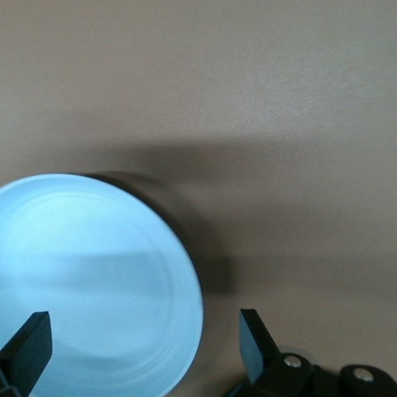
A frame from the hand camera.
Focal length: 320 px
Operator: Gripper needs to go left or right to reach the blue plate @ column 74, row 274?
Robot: Left.
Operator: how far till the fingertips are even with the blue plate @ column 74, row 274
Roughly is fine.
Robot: 10 cm.
